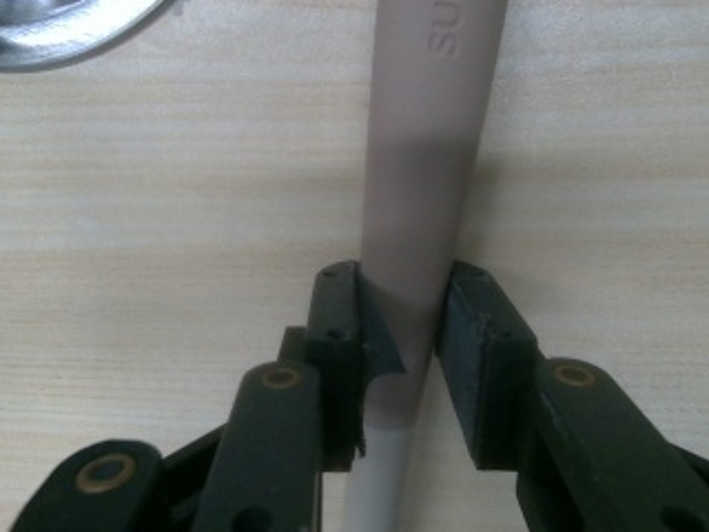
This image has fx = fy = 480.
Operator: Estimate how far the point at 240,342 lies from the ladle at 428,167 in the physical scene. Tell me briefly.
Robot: Around 77 mm.
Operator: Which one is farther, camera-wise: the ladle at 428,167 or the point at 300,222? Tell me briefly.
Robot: The point at 300,222 is further.
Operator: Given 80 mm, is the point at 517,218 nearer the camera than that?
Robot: No
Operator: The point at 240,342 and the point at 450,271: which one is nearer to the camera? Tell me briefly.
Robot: Going with the point at 450,271.
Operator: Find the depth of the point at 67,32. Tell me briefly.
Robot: Close to 111 mm.
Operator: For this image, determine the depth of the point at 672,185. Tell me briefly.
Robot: That's 103 mm.
